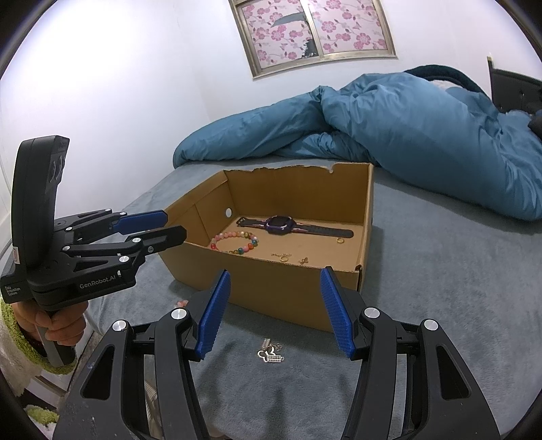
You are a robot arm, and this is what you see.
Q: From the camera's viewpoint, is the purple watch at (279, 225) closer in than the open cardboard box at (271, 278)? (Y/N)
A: N
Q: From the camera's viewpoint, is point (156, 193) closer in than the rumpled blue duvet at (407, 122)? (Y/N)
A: N
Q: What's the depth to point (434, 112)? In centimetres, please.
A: 26.4 centimetres
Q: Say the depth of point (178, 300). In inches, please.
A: 11.3 inches
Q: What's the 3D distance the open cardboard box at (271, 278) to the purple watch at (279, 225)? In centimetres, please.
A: 20.2 centimetres
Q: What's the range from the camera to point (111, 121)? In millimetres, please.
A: 1082 millimetres
